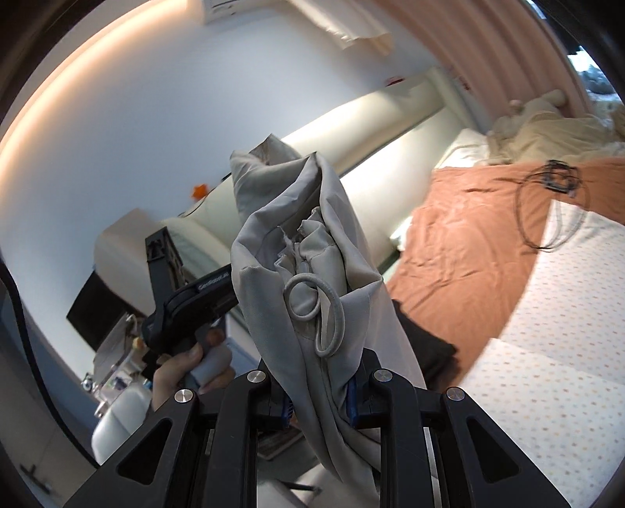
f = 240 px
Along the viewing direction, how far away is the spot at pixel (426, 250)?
Its depth is about 30.9 inches.
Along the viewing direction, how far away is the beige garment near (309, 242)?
Its depth is about 4.7 inches.
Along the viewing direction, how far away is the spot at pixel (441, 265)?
Its depth is about 28.1 inches.
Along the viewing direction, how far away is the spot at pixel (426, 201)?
Its depth is about 36.0 inches.
